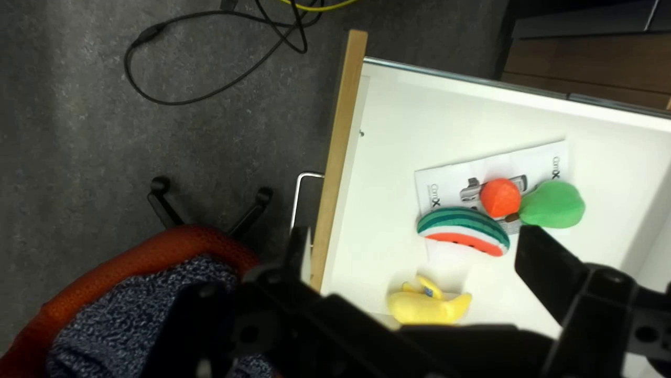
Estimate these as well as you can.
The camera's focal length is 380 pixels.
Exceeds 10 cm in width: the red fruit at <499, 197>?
No
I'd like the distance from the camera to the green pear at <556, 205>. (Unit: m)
Looks like 0.503 m.
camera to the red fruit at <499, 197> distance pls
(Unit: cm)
50.7 cm or so.
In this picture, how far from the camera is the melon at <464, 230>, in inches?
Its depth is about 20.1 in.
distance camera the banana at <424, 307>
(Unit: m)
It's roughly 0.575 m from the lens.
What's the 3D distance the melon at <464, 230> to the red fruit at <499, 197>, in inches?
About 2.5 in, straight-line.
